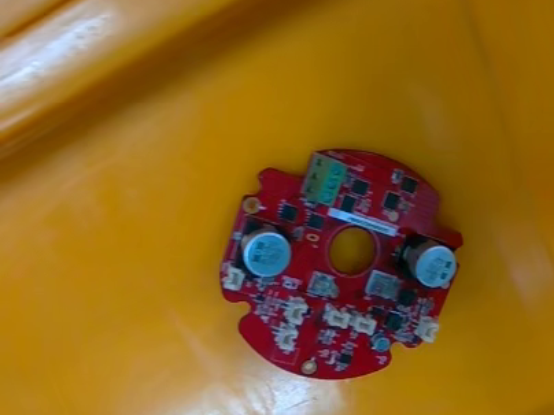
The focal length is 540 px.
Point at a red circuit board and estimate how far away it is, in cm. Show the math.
Location: (311, 315)
Endpoints: (305, 375), (373, 153)
Apparent size = √((373 − 305)² + (375 − 153)²) = 232 px
Physical size ≈ 9.0 cm
Depth = focal length × physical size ÷ apparent size = 540 × 9.0 ÷ 232 = 20.9 cm
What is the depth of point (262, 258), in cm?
18.2
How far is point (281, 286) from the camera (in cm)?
20.3
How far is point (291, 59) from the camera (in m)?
0.18
